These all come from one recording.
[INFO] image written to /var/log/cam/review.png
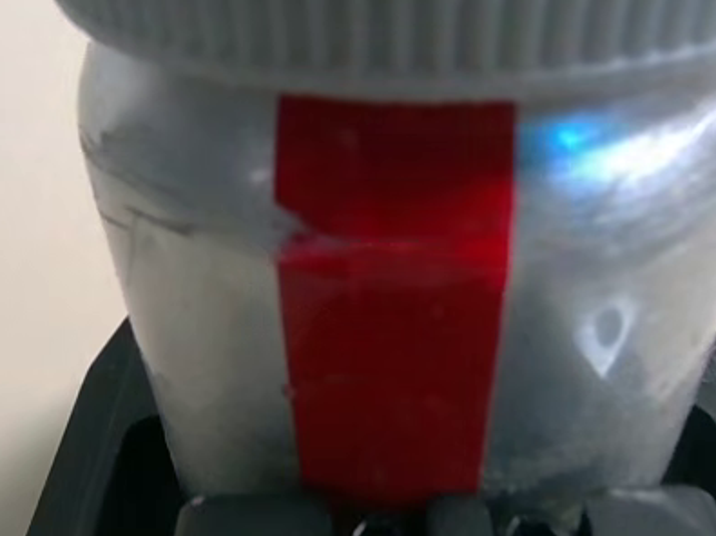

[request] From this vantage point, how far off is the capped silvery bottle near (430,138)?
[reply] 2.0 inches.
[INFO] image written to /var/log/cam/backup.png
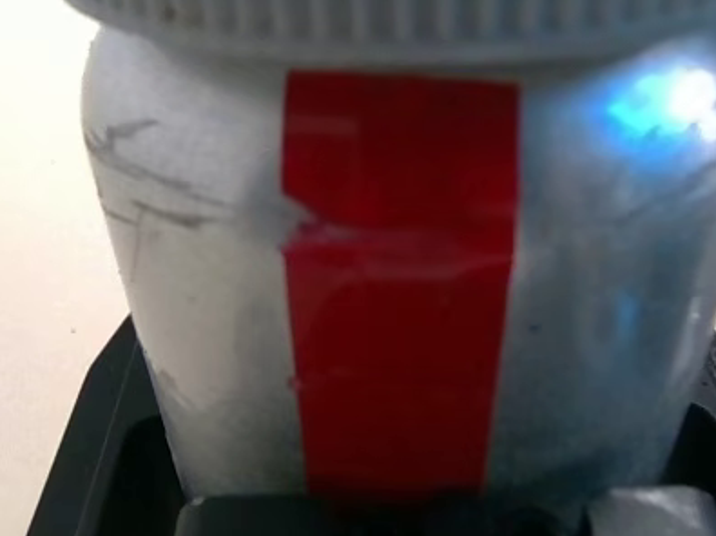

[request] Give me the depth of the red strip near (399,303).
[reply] 2.2 inches.
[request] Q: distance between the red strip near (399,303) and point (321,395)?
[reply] 0.5 inches.
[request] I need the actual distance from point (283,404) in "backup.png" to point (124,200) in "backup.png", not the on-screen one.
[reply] 0.9 inches.
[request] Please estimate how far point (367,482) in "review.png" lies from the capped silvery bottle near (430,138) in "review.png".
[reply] 1.3 inches.
